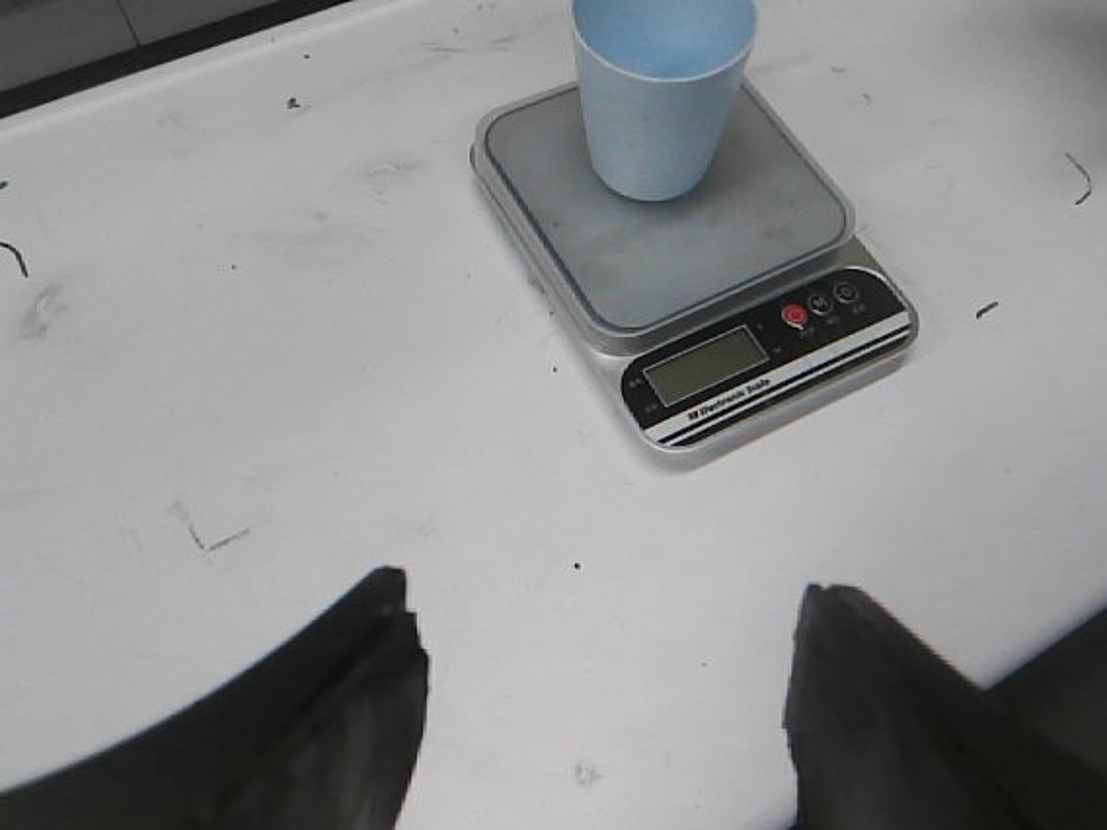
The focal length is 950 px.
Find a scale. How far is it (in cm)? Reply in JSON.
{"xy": [729, 306], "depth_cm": 43.0}
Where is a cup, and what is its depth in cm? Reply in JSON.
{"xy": [655, 141], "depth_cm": 39.8}
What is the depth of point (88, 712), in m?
0.359
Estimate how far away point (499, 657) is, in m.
0.377
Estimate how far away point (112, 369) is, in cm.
43.1
